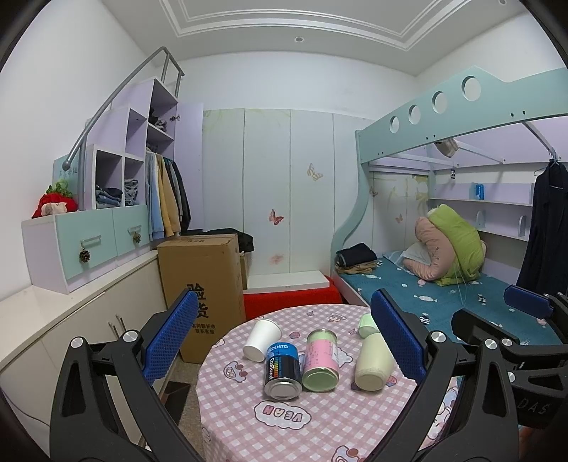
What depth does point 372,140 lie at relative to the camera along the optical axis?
5.004 feet

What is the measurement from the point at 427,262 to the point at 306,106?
1.662 meters

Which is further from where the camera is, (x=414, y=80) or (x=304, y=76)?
(x=414, y=80)

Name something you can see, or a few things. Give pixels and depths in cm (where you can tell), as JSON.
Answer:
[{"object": "round table", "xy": [312, 419]}, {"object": "cardboard box", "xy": [201, 288], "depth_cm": 110.3}, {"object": "white paper cup", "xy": [262, 339], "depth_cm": 42.3}, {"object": "blue mattress", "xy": [444, 302], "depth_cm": 100.6}, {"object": "small pale green cup", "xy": [367, 325], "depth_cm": 45.3}, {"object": "white cabinet", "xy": [53, 320]}]

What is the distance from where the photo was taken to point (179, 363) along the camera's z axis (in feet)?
3.727

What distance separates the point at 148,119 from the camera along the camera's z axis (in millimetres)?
1070

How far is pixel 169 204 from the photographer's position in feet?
4.133

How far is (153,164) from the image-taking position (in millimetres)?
1146

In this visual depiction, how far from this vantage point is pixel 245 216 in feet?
5.867

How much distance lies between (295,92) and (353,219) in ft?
4.182

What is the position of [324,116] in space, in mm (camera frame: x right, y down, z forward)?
(359, -1011, 1759)

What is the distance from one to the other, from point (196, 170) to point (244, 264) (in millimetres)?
843

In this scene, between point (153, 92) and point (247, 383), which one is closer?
point (247, 383)

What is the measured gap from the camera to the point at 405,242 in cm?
198.4

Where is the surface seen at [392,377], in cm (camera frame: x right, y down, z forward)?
(21.2, 29.3, 31.5)

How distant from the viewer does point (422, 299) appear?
110.3 centimetres

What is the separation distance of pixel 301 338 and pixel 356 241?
5.128ft
